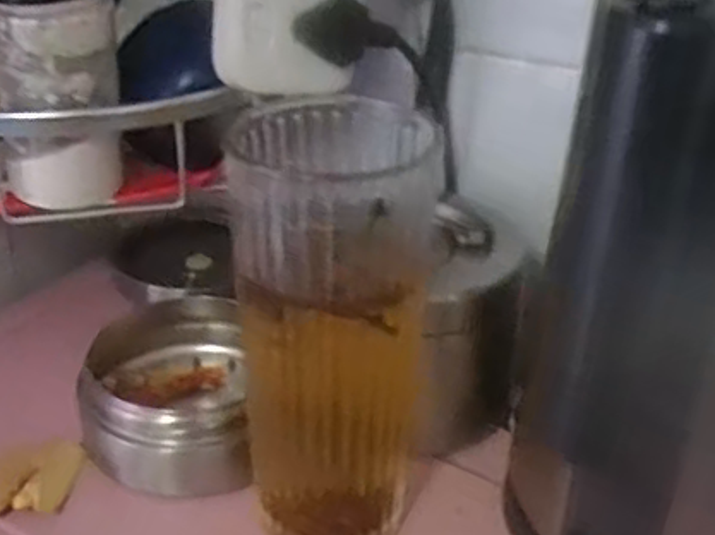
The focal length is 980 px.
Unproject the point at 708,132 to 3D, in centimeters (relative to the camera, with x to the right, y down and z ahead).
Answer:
(10.0, -3.8, 29.1)

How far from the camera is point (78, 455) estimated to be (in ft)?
1.599

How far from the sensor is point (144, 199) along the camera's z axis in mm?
533

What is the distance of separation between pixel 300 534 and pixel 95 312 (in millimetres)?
206

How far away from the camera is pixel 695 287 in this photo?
0.324 meters

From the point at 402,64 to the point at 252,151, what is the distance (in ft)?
0.516

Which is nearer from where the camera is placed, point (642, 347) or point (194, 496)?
point (642, 347)

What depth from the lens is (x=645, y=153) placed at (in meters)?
0.281

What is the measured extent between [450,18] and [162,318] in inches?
8.92

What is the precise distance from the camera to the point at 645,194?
288mm

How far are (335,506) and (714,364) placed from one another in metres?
0.164

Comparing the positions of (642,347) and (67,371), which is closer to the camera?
(642,347)

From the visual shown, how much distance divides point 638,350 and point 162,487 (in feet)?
0.840

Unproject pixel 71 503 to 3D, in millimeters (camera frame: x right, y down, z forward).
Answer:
(-138, 114, 459)

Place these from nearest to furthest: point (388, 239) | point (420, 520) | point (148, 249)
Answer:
point (388, 239)
point (420, 520)
point (148, 249)

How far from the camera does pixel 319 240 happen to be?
34.9cm

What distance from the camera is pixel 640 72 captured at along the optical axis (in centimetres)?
26.9

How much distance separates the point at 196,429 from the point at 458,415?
5.15 inches

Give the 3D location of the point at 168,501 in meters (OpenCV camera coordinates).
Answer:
(-0.093, 0.116, 0.474)

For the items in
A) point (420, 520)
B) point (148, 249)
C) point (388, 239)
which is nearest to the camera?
point (388, 239)

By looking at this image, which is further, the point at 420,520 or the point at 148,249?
the point at 148,249

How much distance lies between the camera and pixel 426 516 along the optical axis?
1.514 feet

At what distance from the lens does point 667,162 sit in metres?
0.285
